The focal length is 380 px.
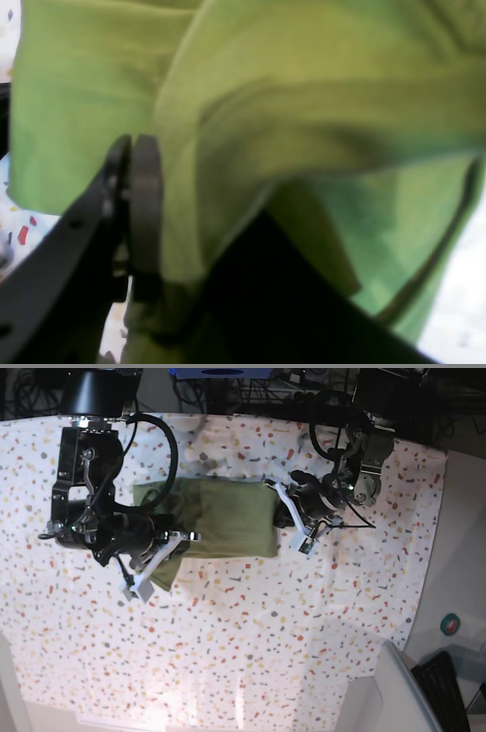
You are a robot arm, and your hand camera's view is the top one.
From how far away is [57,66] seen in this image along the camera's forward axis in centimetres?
20.0

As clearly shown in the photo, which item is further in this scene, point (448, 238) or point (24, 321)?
point (448, 238)

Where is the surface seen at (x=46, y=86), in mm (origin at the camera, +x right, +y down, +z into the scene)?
(-114, -56, 206)

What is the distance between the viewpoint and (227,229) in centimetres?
8.8

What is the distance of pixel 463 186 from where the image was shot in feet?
0.613

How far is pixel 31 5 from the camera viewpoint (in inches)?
8.32

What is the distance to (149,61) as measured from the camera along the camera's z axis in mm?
190

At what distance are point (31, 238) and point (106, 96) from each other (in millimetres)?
163

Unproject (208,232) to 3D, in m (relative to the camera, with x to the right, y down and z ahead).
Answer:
(-0.008, 0.012, 0.089)

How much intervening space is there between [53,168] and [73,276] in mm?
185

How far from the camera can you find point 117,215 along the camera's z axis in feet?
0.280

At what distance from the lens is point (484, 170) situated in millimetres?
187

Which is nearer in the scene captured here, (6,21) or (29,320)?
(29,320)

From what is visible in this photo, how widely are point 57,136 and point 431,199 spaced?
0.196 meters

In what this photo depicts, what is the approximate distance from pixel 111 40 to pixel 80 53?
0.020 meters

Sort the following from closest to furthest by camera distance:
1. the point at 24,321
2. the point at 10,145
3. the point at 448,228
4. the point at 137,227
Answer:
the point at 24,321
the point at 137,227
the point at 448,228
the point at 10,145

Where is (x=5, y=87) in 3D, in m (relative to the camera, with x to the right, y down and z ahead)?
(-0.152, -0.062, 0.223)

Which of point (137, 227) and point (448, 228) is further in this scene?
point (448, 228)

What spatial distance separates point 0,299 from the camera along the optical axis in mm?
56

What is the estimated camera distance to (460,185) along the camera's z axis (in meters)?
0.186

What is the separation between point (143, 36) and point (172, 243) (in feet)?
0.451

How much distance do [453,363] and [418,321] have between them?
2.9 centimetres

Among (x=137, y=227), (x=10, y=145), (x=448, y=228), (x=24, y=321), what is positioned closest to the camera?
(x=24, y=321)
